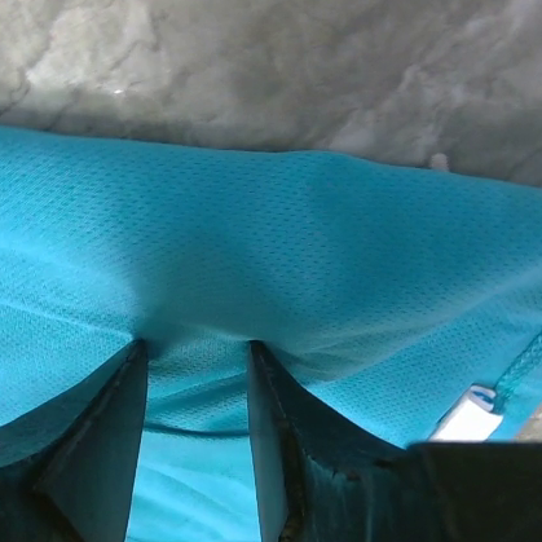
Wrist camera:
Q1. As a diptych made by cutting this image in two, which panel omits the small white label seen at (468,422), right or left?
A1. Left.

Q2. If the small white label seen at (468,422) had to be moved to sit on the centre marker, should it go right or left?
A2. Left.

